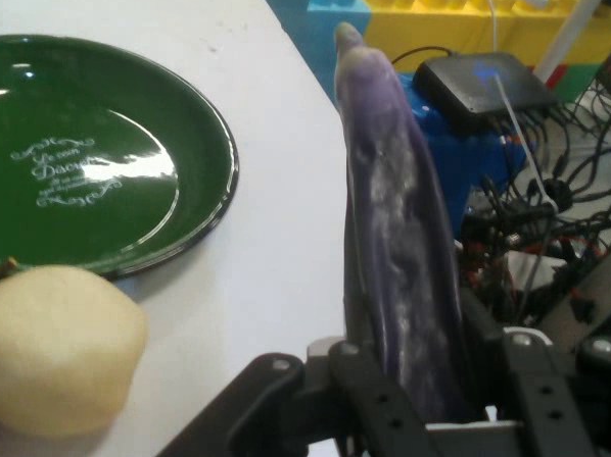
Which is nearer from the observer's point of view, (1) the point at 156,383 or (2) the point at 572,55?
(1) the point at 156,383

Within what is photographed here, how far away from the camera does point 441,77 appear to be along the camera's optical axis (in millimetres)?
1001

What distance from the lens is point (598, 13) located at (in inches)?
65.97

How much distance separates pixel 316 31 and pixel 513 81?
407 millimetres

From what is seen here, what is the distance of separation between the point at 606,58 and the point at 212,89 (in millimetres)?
1694

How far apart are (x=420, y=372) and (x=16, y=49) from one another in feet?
1.287

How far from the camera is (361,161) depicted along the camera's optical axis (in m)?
0.182

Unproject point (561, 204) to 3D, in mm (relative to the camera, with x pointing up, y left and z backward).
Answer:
(37, -389, -952)

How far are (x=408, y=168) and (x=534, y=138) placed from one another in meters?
0.970

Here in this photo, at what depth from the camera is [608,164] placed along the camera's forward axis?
1.969 metres

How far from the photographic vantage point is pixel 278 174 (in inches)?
18.33

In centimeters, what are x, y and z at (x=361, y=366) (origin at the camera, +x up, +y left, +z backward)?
(-2.9, -1.1, -12.8)

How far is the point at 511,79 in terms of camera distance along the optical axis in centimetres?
106.6

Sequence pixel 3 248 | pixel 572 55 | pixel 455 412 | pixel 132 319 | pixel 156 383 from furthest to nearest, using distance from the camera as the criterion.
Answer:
1. pixel 572 55
2. pixel 3 248
3. pixel 156 383
4. pixel 132 319
5. pixel 455 412

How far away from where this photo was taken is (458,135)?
1.021 m

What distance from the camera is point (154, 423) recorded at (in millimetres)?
309

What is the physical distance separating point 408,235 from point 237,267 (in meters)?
0.231

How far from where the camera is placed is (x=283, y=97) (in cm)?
53.7

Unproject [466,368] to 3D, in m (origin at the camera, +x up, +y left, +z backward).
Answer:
(-0.036, -0.041, -0.160)

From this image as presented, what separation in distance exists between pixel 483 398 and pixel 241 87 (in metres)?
0.420

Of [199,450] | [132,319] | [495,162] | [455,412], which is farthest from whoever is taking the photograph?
[495,162]

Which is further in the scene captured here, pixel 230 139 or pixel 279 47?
pixel 279 47
